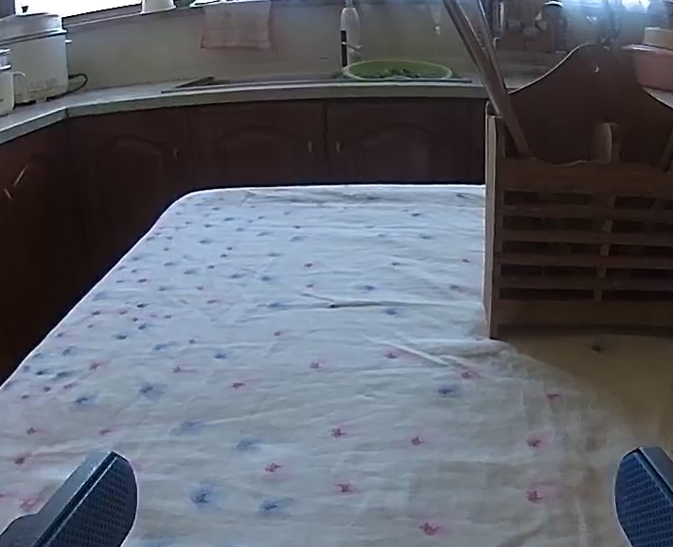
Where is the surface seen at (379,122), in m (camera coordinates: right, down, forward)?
(0.101, -0.368, 1.393)

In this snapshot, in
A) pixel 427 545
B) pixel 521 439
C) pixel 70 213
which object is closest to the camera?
pixel 427 545

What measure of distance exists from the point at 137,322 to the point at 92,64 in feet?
6.12

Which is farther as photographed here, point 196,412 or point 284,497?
point 196,412

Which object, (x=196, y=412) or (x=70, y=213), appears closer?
(x=196, y=412)

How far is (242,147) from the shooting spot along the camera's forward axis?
1.44 metres

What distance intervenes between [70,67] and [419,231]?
1.88m

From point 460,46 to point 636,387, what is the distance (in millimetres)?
1704

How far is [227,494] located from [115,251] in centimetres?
146.3

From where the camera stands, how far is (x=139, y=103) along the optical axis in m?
1.41

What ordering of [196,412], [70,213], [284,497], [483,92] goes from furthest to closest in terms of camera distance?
[70,213]
[483,92]
[196,412]
[284,497]

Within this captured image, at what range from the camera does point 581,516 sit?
21.8 cm

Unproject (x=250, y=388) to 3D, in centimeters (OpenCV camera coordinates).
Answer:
(-4.8, 6.4, 32.0)

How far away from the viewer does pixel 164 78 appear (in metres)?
1.90

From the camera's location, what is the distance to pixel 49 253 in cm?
139.8

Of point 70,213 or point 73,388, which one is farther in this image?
point 70,213

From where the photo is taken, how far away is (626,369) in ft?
1.04

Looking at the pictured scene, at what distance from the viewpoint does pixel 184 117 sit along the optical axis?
1420mm

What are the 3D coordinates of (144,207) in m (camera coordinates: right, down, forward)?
(-0.521, -0.178, 1.522)

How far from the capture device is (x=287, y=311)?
0.41 meters

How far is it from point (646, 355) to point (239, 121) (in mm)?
1247

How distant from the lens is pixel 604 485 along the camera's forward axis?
233mm

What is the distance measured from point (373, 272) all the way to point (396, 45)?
153.3 centimetres
